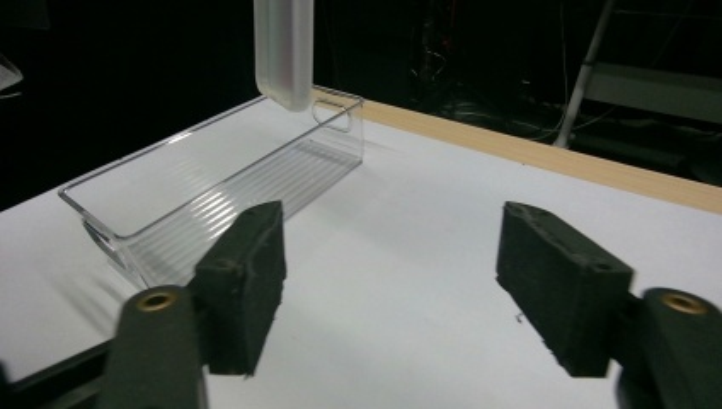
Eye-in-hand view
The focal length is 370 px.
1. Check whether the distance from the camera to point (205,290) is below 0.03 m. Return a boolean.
False
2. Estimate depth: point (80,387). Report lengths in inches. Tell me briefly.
Along the camera's viewing axis, point (80,387) is 2.4 in out.
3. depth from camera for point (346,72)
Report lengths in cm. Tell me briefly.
Point (346,72) sits 170.1 cm from the camera.
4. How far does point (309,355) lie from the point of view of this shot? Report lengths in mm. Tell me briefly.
From the viewpoint of this photo, point (309,355) is 237 mm away.
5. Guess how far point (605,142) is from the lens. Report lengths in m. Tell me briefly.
From the lens, point (605,142) is about 1.634 m away.
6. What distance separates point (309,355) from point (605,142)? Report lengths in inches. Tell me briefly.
Point (309,355) and point (605,142) sit about 72.0 in from each other.
